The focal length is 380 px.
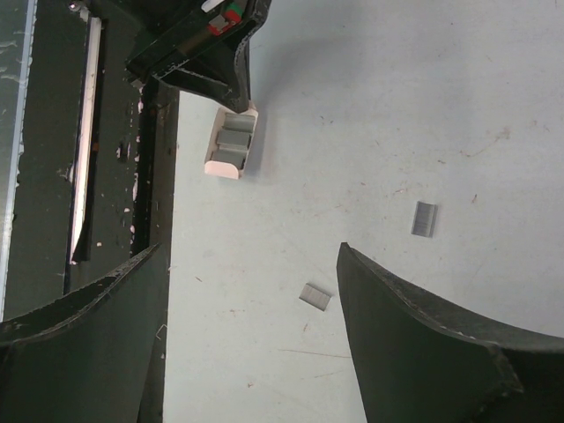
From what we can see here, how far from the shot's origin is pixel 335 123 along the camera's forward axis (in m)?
0.32

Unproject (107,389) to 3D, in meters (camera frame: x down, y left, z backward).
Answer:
(0.042, 0.041, -0.087)

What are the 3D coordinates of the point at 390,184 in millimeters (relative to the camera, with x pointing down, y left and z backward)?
(-21, -86, -309)

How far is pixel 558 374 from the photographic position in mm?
49

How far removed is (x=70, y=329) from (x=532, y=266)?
0.32m

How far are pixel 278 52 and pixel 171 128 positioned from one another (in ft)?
0.38

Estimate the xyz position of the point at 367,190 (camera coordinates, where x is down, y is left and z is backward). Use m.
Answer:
(-0.017, -0.068, -0.310)

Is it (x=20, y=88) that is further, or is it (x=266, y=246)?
(x=20, y=88)

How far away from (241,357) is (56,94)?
0.29 m

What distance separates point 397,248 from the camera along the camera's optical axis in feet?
0.99

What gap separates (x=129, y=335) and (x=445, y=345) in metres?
0.08

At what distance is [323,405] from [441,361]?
0.830 ft

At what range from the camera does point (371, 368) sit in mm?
110

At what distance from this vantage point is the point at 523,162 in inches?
11.93

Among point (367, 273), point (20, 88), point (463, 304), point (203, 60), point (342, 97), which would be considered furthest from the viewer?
point (20, 88)

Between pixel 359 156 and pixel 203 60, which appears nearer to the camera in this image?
pixel 203 60

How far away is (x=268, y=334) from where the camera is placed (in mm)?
302

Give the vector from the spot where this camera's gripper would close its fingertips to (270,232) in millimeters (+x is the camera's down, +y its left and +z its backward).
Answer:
(0, -2, -164)

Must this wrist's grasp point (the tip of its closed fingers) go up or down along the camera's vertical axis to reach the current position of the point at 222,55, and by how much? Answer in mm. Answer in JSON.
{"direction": "up", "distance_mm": 116}

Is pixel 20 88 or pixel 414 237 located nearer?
pixel 414 237

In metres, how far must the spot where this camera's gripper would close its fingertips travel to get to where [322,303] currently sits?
0.17

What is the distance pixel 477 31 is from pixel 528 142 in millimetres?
100

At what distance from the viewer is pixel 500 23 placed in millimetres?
319

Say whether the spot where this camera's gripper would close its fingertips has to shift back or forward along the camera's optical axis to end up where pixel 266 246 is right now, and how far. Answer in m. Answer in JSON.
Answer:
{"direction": "forward", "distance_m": 0.163}

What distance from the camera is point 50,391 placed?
61mm

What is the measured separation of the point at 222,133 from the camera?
31.2 centimetres

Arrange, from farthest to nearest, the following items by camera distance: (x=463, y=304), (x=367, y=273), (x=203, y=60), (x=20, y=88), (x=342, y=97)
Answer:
1. (x=20, y=88)
2. (x=342, y=97)
3. (x=463, y=304)
4. (x=203, y=60)
5. (x=367, y=273)
